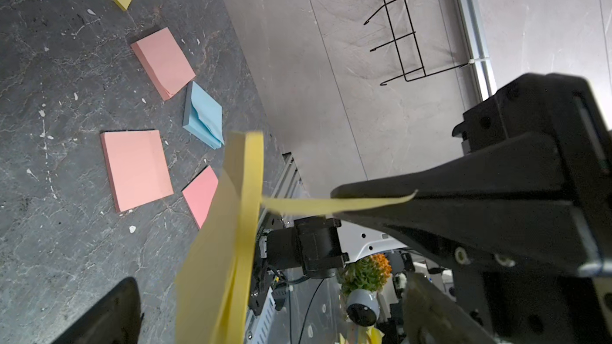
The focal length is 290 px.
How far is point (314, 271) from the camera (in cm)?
44.1
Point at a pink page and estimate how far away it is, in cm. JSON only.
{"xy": [136, 160], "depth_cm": 31.5}
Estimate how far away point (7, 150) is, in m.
0.21
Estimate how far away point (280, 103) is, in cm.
76.8
